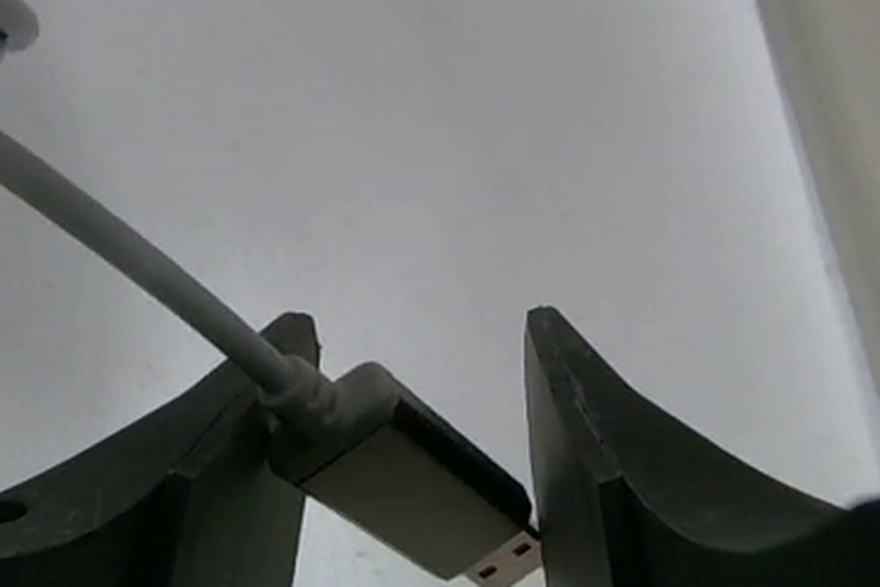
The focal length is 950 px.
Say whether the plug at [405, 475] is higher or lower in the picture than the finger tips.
lower
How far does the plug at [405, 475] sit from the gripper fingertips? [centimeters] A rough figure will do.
3 cm
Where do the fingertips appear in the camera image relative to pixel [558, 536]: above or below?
above
